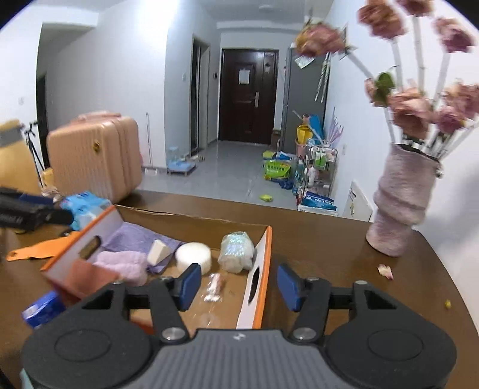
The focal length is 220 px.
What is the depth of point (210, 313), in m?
0.296
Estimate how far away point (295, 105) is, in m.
2.515
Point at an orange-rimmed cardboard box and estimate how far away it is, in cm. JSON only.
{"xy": [260, 269], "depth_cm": 30.7}
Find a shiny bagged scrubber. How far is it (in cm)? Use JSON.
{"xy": [237, 251], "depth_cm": 34.9}
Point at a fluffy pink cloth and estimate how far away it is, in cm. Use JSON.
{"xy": [122, 263], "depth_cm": 31.3}
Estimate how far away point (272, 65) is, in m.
3.625
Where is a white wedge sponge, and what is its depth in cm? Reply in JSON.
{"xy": [157, 251], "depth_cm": 35.5}
